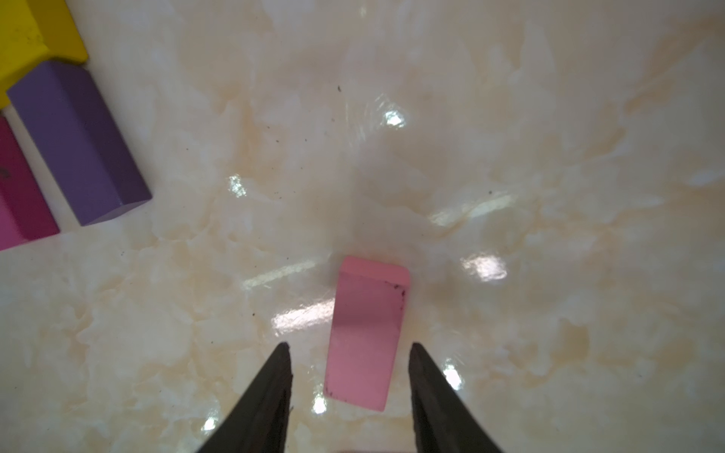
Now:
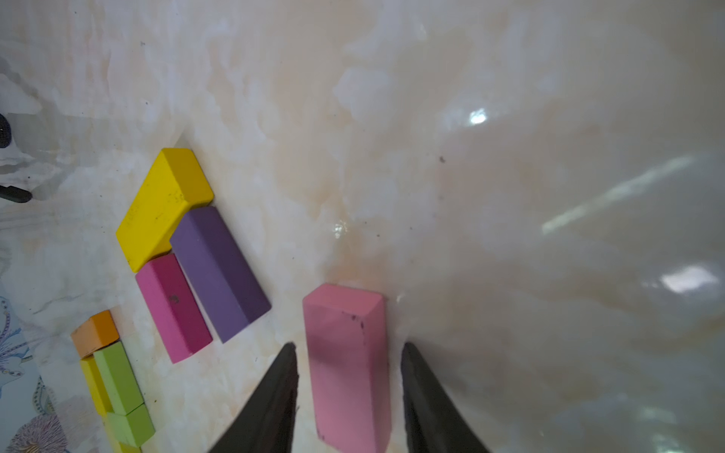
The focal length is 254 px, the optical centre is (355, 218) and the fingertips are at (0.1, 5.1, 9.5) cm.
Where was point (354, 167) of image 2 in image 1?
[267, 74]
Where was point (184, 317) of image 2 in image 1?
[16, 197]
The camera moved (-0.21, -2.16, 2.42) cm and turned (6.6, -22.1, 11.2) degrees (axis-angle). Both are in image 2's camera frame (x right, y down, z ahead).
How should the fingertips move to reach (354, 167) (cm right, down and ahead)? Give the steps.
Match in image 1: (267, 74)
Lens distortion: small, but non-square pixels can throw off triangulation
Depth ≈ 9.8 cm
Right of the camera = (x − centre x) × depth / focal length = (354 − 355) × 9.8 / 254 = 0.0 cm
Down from the camera = (y − centre y) × depth / focal length = (167 − 218) × 9.8 / 254 = -2.0 cm
From the fingertips = (right, down, depth) − fingertips = (0.0, -2.0, 9.8) − (0.1, 5.1, 9.5) = (-0.1, -7.1, 0.3) cm
Is that point where the fingertips would close? no
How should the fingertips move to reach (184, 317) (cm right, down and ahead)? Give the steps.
Match in image 1: (16, 197)
Lens distortion: small, but non-square pixels can throw off triangulation
Depth ≈ 15.8 cm
Right of the camera ≈ -10.7 cm
Down from the camera ≈ 5.8 cm
From the fingertips = (right, down, depth) − fingertips = (-10.7, 5.8, 15.8) − (0.1, 5.1, 9.5) = (-10.8, 0.7, 6.3) cm
Is that point where the fingertips would close? no
